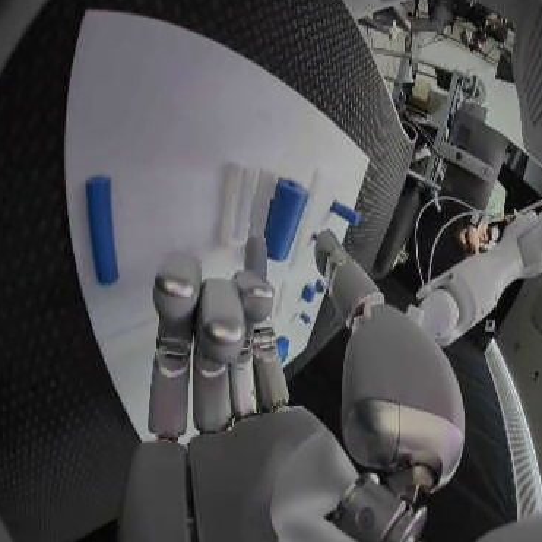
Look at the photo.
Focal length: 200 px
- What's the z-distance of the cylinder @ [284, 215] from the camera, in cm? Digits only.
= 16.9
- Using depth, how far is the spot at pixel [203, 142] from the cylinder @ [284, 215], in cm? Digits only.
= 8.1
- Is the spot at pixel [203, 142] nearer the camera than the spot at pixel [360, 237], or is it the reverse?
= spot at pixel [203, 142]
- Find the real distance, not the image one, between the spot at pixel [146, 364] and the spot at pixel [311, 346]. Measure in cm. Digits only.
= 45.9
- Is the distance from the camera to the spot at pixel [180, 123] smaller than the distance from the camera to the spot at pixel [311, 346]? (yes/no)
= yes
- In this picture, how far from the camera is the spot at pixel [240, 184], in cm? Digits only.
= 16.0
